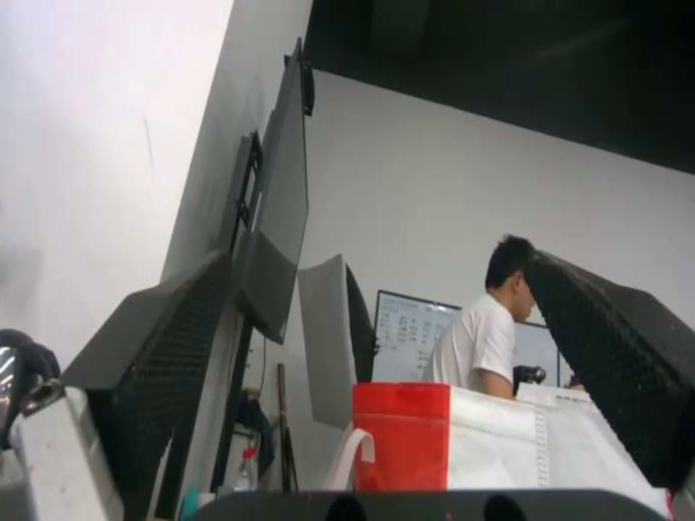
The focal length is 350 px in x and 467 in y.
Query: What's the distance to the surface at 310,307 from the camera position? In metres, please.
Result: 1.98 metres
Query: Work out how far the surface at 653,78 is from the camera's viewpoint. In metres, please.
Result: 3.53 metres
Query: Ranking the surface at 422,32 and the surface at 86,65 by distance from the camera, which comes out farther?
Result: the surface at 422,32
Query: Camera-to-surface at 365,51 range? In metres, please.
Result: 3.56 metres
Query: What's the depth of the surface at 654,69 in this frame? In metres, please.
Result: 3.53 metres
